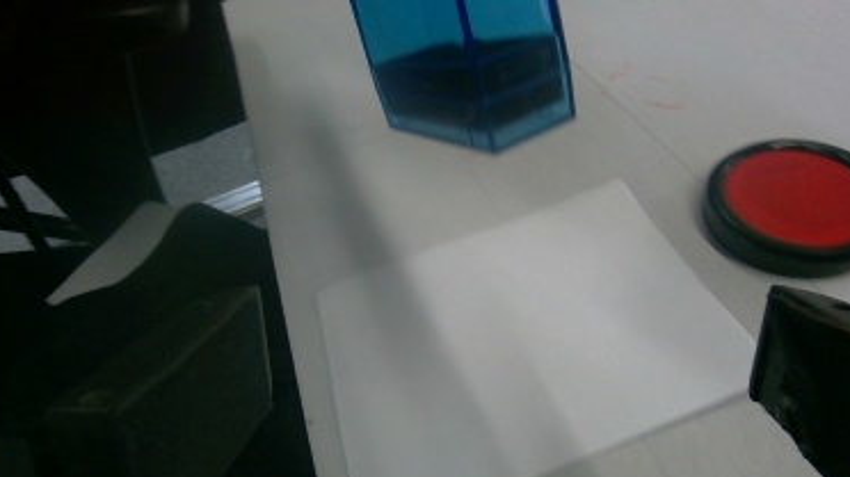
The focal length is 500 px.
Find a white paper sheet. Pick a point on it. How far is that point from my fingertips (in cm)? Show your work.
Where the fingertips would meet: pixel (502, 301), depth ≈ 11.2 cm
White paper sheet: pixel (526, 348), depth ≈ 19.2 cm
Forward = object depth − fingertip depth = 19.2 − 11.2 = 8.0 cm
Right of the fingertips ≈ 1.6 cm
Down from the fingertips ≈ 2.2 cm
Straight-line distance = √(forward² + right² + down²) = √(8.0² + 1.6² + 2.2²) = 8.4 cm
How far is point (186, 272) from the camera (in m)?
0.288
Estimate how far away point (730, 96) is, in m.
0.262
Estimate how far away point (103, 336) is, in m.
0.241
